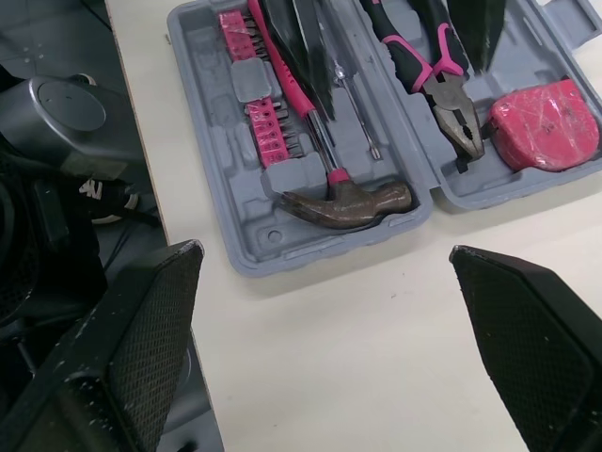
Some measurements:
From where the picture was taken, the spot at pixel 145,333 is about 6.5 centimeters away.
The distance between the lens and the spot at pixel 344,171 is 21.7 centimeters.
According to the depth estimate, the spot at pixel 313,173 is 21.5 centimeters from the camera.
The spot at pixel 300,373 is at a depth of 20.5 centimeters.
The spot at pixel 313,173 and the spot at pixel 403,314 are 9.7 centimeters apart.
